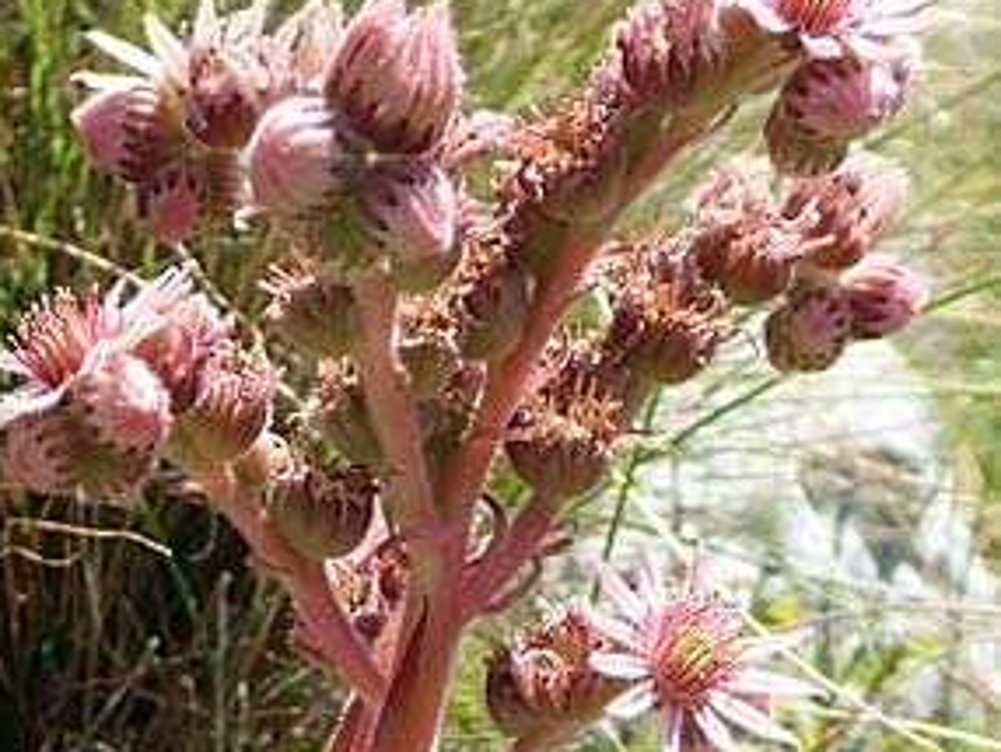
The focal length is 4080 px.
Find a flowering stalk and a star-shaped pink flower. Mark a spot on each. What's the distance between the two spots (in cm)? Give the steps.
Flowering stalk: at (397, 578), depth ~ 40.3 cm
Star-shaped pink flower: at (691, 666), depth ~ 37.4 cm
Difference in the image plane ~ 2.7 cm
Depth difference = 40.3 - 37.4 = 2.9 cm
Total distance = sqrt(difference in the image plane**2 + depth difference**2) = sqrt(2.7**2 + 2.9**2) = 4.0 cm
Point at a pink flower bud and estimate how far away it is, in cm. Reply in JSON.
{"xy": [397, 71], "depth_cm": 33.8}
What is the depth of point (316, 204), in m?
0.337
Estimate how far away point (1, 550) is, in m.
0.533
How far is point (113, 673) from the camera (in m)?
0.553
